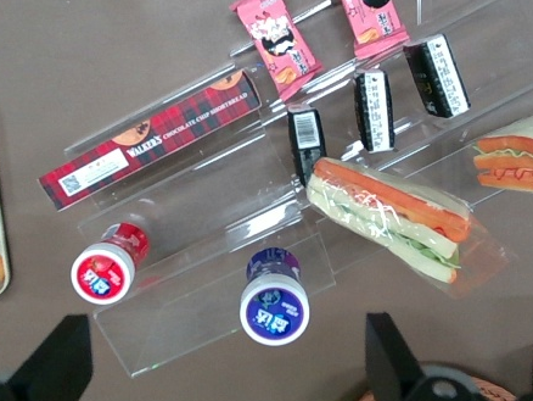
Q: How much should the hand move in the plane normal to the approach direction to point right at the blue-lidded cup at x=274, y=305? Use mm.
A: right by 18 mm; down by 88 mm
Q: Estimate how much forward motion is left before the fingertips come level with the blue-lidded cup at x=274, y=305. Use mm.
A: approximately 200 mm
